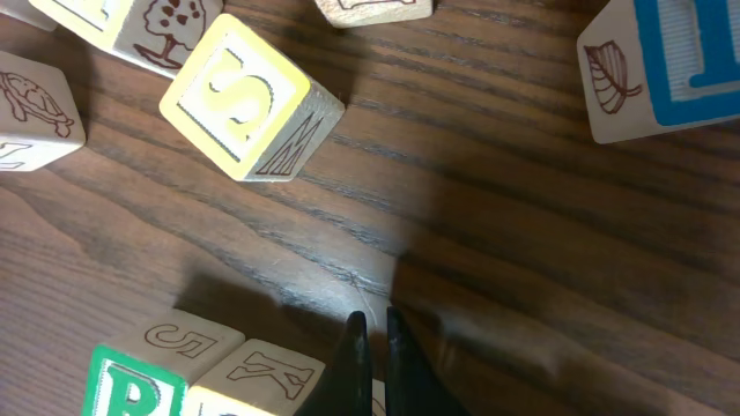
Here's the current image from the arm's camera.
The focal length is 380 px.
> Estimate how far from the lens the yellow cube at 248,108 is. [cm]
8.8
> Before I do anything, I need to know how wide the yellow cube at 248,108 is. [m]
0.040
